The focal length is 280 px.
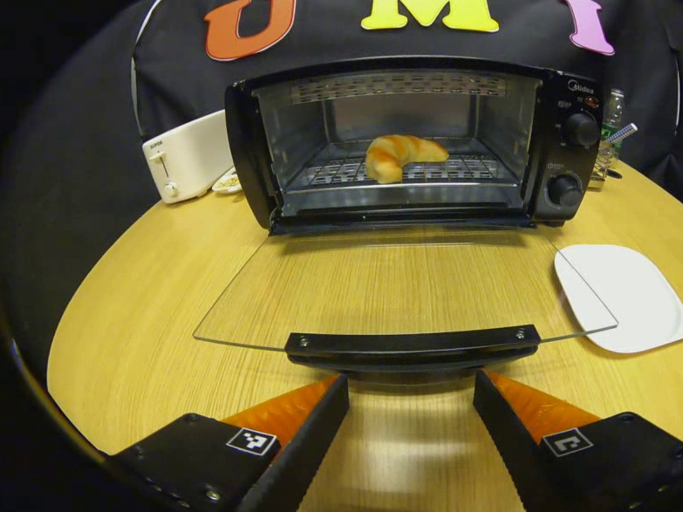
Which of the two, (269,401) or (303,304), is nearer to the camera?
(269,401)

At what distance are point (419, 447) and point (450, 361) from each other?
6.0 cm

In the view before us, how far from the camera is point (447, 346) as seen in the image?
12.3cm

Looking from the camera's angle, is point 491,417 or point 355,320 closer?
point 491,417

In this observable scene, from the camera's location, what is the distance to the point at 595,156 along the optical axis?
15.0cm

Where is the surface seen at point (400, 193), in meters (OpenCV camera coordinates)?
(0.053, -0.066, 0.247)

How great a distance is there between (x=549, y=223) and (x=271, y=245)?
0.954ft

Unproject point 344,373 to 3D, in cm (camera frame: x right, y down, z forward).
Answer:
(-0.2, 7.5, 14.5)

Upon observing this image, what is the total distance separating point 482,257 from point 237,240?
263 millimetres

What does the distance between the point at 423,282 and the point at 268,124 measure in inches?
8.24

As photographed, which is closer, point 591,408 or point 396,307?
point 591,408

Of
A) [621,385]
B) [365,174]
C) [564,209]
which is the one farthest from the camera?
[365,174]

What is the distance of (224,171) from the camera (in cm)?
49.8

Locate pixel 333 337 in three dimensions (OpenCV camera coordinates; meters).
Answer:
(-0.006, 0.049, 0.143)

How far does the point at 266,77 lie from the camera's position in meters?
0.172

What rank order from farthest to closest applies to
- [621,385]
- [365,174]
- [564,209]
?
[365,174], [564,209], [621,385]

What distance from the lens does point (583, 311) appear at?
0.138 m

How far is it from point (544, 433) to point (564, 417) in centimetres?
1.6

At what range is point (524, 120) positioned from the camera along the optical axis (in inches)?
6.71

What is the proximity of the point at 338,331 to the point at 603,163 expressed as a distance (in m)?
0.432

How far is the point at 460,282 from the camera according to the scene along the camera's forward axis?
0.652ft

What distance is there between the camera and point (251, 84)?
177mm

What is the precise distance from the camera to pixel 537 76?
12.7 cm
